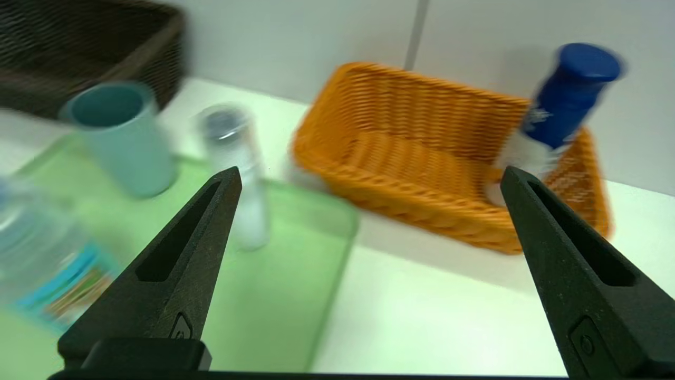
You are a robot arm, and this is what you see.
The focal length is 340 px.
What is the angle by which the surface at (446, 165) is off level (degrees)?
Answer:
1°
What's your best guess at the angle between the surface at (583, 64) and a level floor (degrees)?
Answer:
6°
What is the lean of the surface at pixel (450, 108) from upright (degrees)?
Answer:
16°
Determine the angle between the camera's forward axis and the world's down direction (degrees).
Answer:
41°
